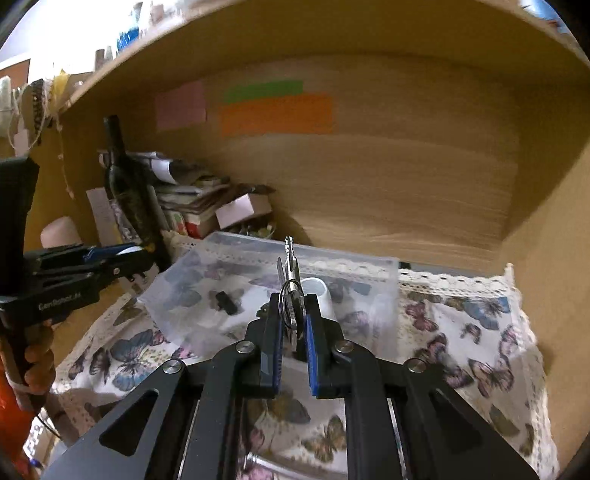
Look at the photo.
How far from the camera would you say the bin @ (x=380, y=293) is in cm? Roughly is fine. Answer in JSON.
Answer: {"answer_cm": 31}
